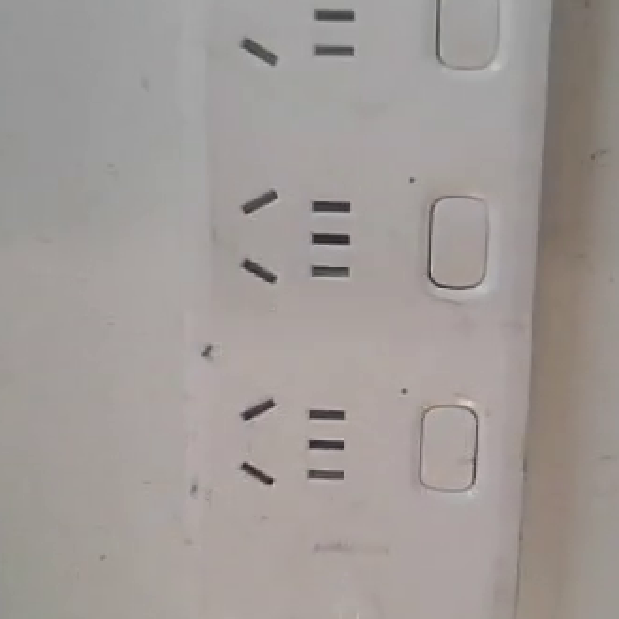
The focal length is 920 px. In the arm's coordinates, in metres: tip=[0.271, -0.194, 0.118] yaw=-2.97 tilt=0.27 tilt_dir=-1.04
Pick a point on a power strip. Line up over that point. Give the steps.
Power strip: at (367, 544)
Spot straight below the gripper: (366, 456)
Offset right in the image ≈ 0.000 m
Offset up in the image ≈ -0.018 m
Image right, in the arm's axes = (cos(yaw), sin(yaw)) = (cos(-2.97), sin(-2.97)) = (-0.985, -0.171)
Image up, in the arm's axes = (-sin(yaw), cos(yaw)) = (0.171, -0.985)
Move = offset right · image right + offset up · image up = 0.000 · (-0.985, -0.171) + (-0.018) · (0.171, -0.985) = (-0.003, 0.018) m
Target = tip + move = (0.271, -0.194) + (-0.003, 0.018) = (0.268, -0.176) m
Distance to move = √((-0.003)² + 0.018²) = 0.018 m
Lined up before the move (within 0.02 m)? 0.018 < 0.02, so yes
